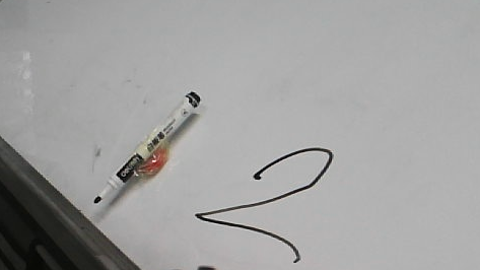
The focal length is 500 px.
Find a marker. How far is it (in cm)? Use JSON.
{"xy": [182, 113], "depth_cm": 46.0}
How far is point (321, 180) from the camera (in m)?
0.376
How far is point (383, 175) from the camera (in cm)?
35.4
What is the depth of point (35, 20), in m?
0.778
